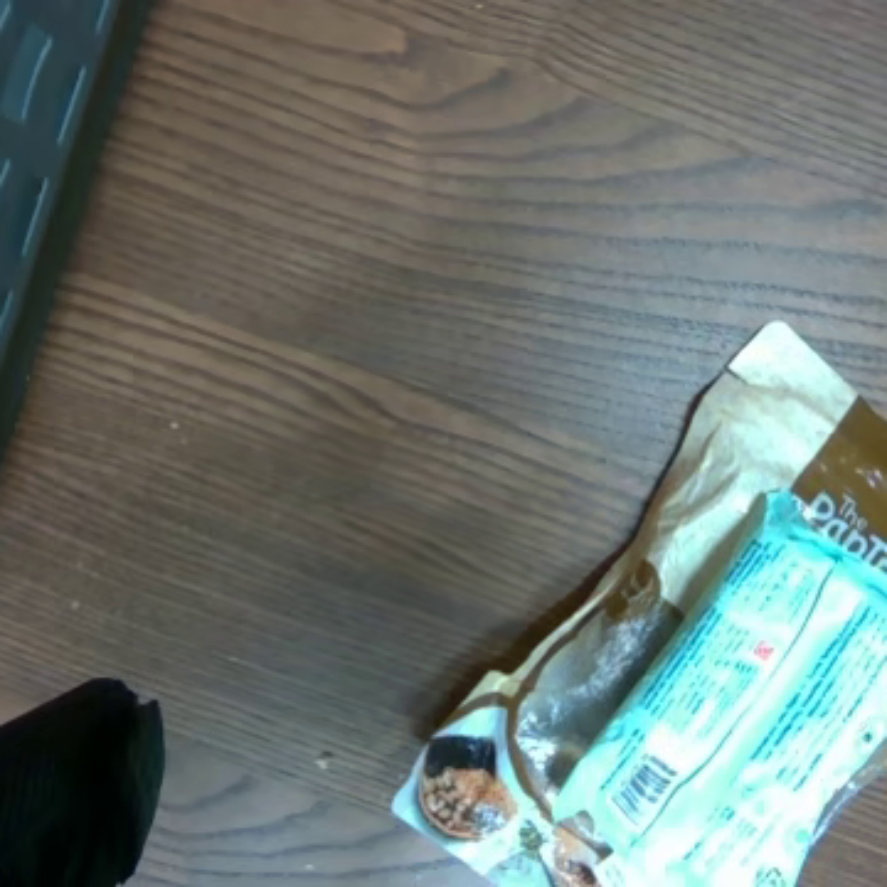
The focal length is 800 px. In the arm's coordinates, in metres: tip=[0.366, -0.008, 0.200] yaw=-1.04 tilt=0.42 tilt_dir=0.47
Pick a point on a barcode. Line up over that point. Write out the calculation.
Barcode: at (644, 789)
Going straight down, the gripper lands at: (512, 514)
Error right in the image ≈ 0.044 m
Error up in the image ≈ -0.081 m
Image right, in the arm's axes = (cos(yaw), sin(yaw)) = (cos(-1.04), sin(-1.04)) = (0.506, -0.862)
Image up, in the arm's axes = (-sin(yaw), cos(yaw)) = (0.862, 0.506)
Move = error right × image right + error up × image up = 0.044 × (0.506, -0.862) + (-0.081) × (0.862, 0.506) = (-0.048, -0.079) m
Target = tip + move = (0.366, -0.008) + (-0.048, -0.079) = (0.318, -0.087) m
Distance to move = √((-0.048)² + (-0.079)²) = 0.092 m
Lined up before the move (within 0.02 m)? 0.092 ≥ 0.02, so no
